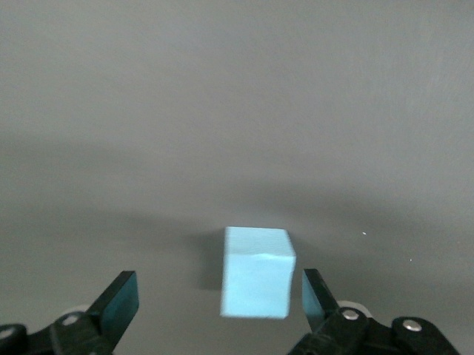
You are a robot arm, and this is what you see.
Jaw opening for the blue block? Answer in a sentence.
The width across the blue block works out to 5.7 cm.
what length is the blue block
Answer in a sentence.
The object referred to as the blue block is roughly 8.3 cm long.
How far away does the blue block sit from the point where this was shot? Answer in a sentence.
The blue block lies at roughly 23.0 cm from the camera.
